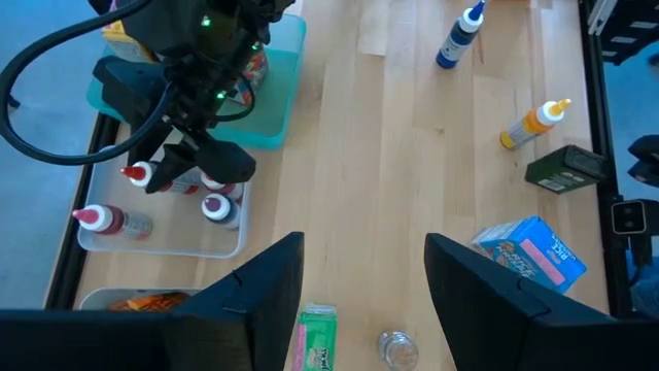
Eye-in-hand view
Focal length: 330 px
Which image direction, left or right, takes a centred tool toward the small green box located at (570, 169)?
A) left B) right
B) right

With pixel x growing to the right, is the gripper's x-coordinate larger or smaller than the pointed red cap located at (85, 215)'s in the camera image?
A) larger B) smaller
A) larger

Moving sideways, through which edge could the pointed red cap located at (85, 215) leave the frame only after the longer trip: left or right?
A) left B) right
B) right

